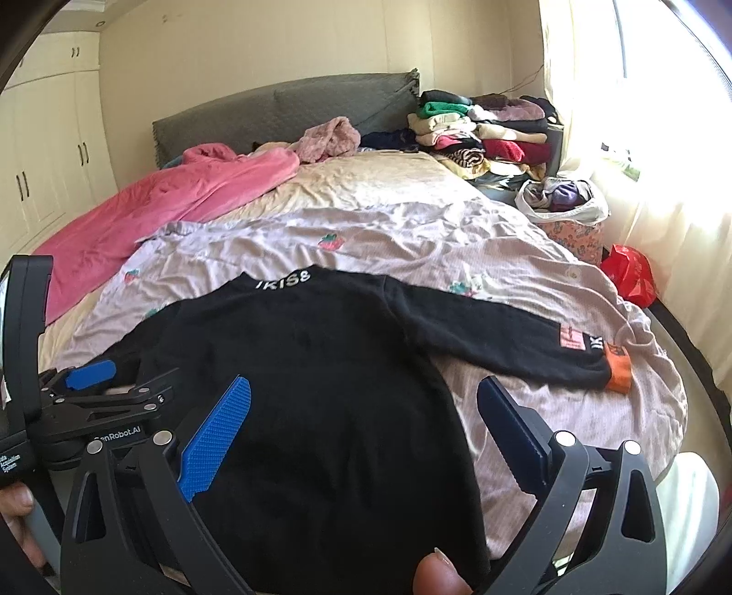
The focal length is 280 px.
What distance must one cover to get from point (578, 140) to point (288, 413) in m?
1.983

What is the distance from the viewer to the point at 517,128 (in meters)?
1.362

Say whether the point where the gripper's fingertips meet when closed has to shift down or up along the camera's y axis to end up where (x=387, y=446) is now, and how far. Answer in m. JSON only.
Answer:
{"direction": "down", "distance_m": 0.101}

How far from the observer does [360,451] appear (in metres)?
0.237

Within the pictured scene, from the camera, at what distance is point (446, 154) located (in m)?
1.503

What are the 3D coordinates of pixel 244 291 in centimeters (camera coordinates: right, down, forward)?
(-20.0, -1.5, 44.2)

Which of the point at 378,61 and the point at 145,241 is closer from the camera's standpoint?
the point at 145,241

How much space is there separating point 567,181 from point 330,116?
1.648m

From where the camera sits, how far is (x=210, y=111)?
1.582 metres

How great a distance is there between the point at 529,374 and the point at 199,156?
1626 mm

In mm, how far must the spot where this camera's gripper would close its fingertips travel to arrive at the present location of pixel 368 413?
158

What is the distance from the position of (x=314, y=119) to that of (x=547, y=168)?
5.451 feet

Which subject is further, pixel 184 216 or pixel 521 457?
pixel 184 216

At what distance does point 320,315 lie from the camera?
395 millimetres

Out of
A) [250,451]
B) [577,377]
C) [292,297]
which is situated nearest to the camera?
[250,451]

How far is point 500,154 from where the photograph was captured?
143.0cm

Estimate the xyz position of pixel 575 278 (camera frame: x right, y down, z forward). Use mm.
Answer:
(397, -42, 415)

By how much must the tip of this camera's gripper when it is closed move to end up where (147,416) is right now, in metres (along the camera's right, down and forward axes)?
(-0.108, 0.021, -0.030)

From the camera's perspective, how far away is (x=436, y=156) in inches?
60.08

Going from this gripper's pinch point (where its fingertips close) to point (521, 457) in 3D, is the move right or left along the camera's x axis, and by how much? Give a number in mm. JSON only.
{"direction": "right", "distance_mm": 48}

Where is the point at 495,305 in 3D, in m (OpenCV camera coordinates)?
(0.194, 0.006, 0.384)

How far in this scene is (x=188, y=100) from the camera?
156.6cm

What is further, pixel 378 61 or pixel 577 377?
pixel 378 61

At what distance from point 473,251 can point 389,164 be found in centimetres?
98.6

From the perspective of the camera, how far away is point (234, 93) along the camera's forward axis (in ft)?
5.397

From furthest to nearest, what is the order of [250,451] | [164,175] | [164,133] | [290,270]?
[164,133]
[164,175]
[290,270]
[250,451]

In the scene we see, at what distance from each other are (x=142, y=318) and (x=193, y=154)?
3.971 ft
